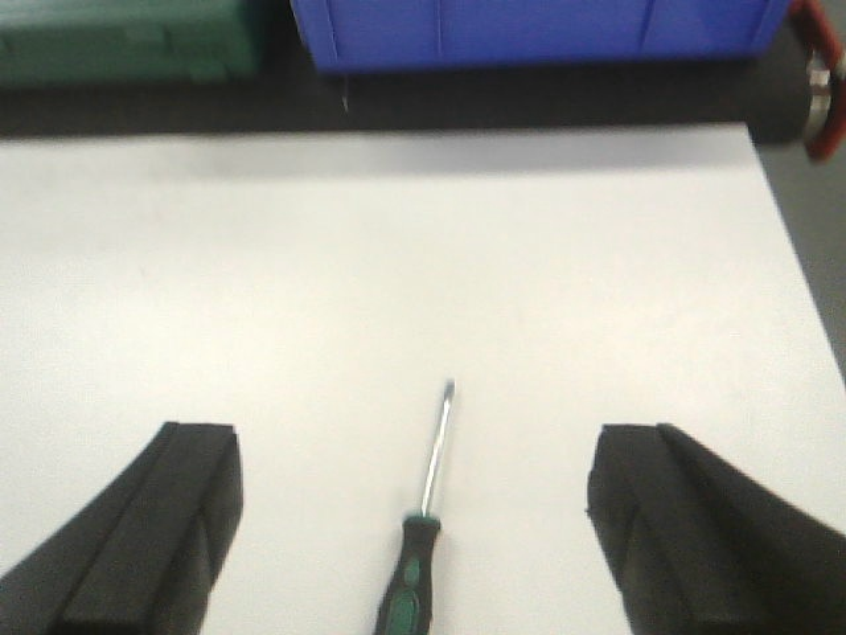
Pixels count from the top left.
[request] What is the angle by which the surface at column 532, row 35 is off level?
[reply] 89 deg
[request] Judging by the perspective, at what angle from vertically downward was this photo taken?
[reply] 35 deg
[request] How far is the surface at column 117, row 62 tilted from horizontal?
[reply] 82 deg
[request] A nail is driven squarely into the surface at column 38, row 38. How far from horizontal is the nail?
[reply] 78 deg
